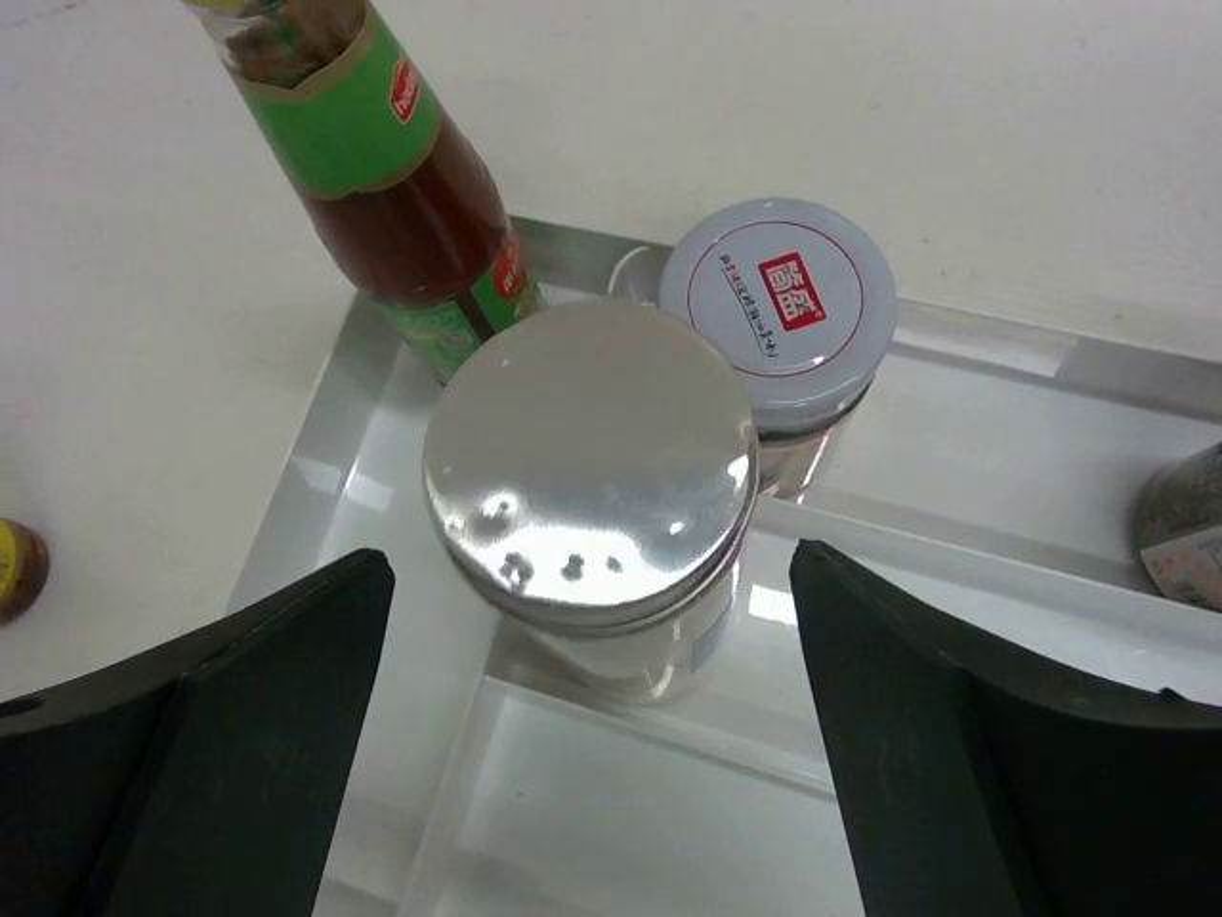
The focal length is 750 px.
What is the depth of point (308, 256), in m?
0.34
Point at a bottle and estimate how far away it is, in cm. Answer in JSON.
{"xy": [401, 199], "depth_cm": 18.7}
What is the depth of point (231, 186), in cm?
35.5
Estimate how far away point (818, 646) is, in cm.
13.0
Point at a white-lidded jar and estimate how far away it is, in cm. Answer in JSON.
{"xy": [783, 281], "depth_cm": 19.4}
